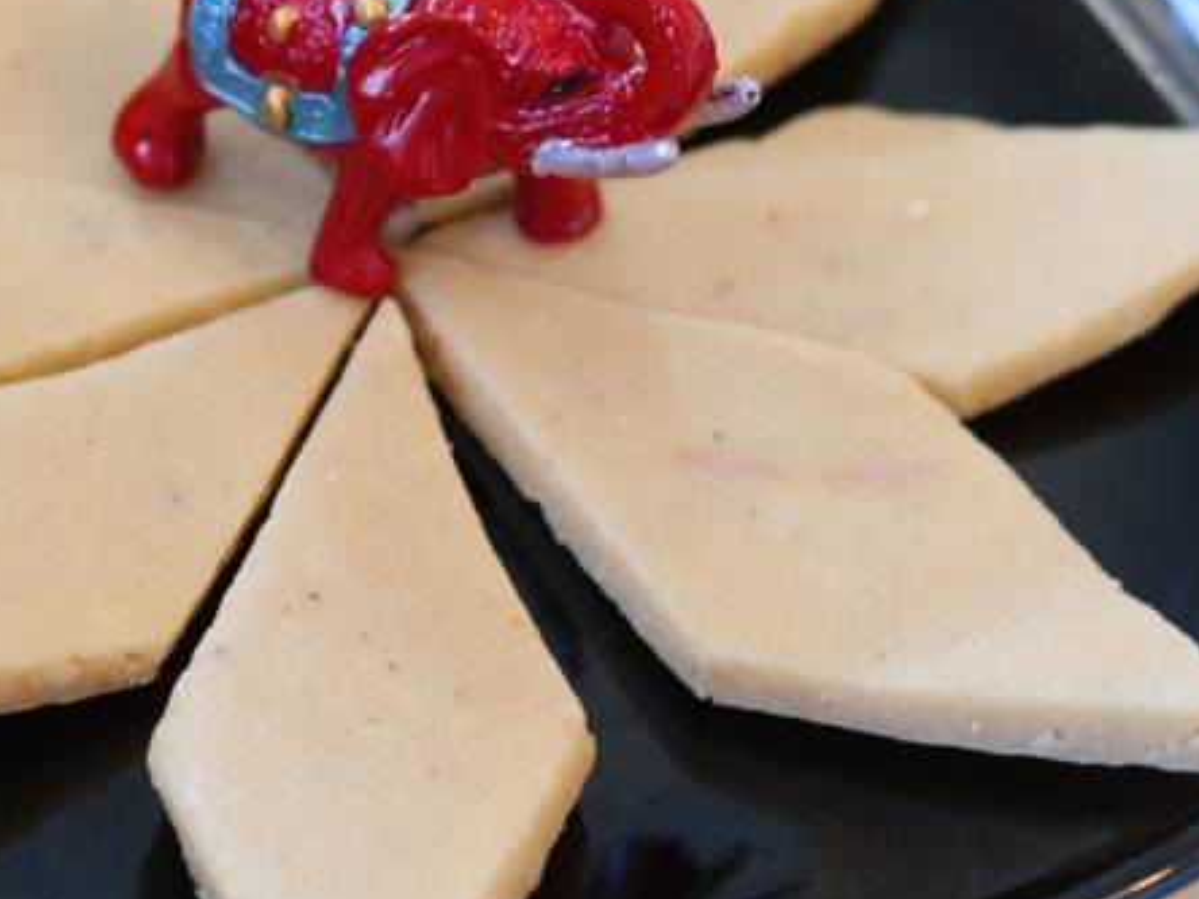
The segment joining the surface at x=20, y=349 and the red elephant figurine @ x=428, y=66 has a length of 1.4 inches.
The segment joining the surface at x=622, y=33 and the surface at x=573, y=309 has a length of 1.1 inches.
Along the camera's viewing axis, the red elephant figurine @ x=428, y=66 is 8.0 inches out.
